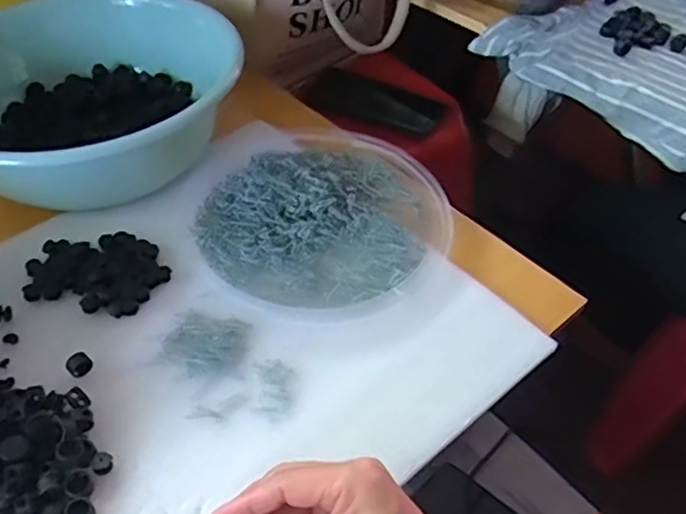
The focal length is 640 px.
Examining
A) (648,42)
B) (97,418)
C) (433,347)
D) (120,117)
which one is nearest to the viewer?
(97,418)

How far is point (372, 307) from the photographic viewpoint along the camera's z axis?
0.53 metres

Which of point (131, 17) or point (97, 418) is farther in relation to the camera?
point (131, 17)

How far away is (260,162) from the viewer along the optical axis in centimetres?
61.9

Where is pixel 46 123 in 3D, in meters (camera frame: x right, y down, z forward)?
(-0.316, -0.142, 0.659)

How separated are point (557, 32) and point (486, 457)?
0.51 m

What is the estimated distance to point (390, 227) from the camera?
22.92 inches

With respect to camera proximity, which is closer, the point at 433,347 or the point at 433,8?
the point at 433,347

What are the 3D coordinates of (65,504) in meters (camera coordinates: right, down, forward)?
(-0.182, 0.163, 0.399)

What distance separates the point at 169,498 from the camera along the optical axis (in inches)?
16.55

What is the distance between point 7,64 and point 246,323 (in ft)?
1.18

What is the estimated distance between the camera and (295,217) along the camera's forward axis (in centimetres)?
57.4

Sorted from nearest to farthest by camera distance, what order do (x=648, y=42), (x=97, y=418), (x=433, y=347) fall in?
1. (x=97, y=418)
2. (x=433, y=347)
3. (x=648, y=42)

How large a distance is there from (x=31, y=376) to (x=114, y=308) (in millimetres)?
83

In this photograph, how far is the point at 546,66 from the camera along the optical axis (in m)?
0.72

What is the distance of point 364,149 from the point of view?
2.110ft

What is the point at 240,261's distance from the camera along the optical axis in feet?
1.79

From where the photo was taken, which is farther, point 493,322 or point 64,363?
point 493,322

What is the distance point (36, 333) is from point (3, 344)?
0.03 meters

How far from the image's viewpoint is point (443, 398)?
48.6 centimetres

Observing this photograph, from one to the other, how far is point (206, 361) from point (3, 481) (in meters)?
0.16

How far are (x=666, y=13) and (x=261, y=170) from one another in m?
0.53

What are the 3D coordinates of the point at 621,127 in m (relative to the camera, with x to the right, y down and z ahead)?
(0.292, -0.136, 0.702)
